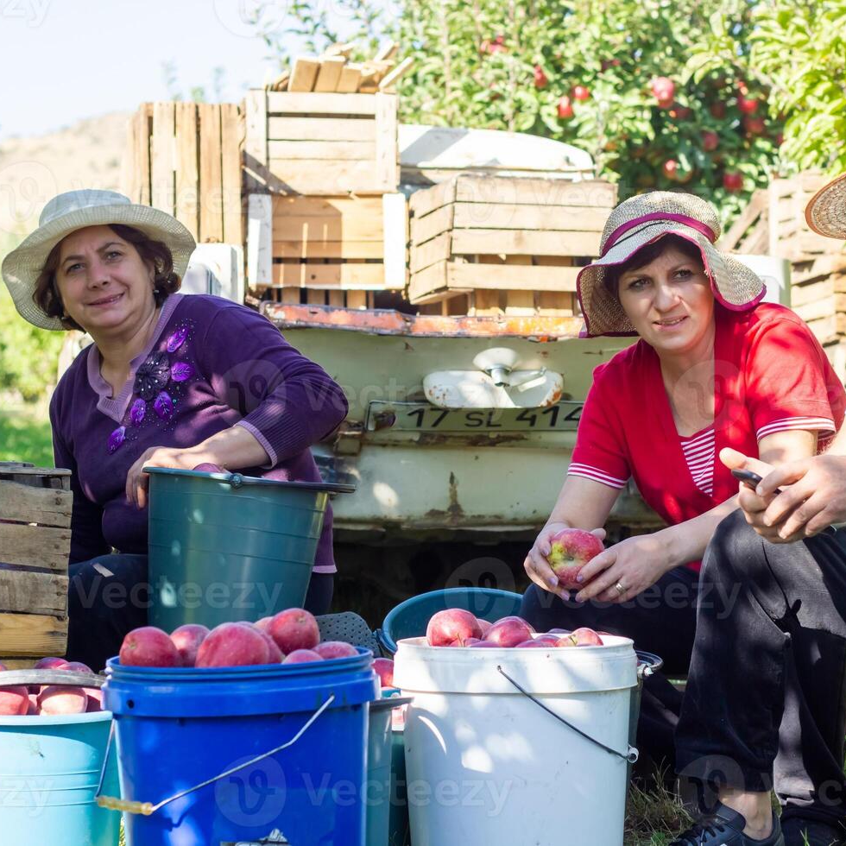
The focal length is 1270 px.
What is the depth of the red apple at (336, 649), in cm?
225.0
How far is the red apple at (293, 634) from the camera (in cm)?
230.7
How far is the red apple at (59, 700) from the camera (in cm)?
237.5
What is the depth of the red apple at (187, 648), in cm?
219.9
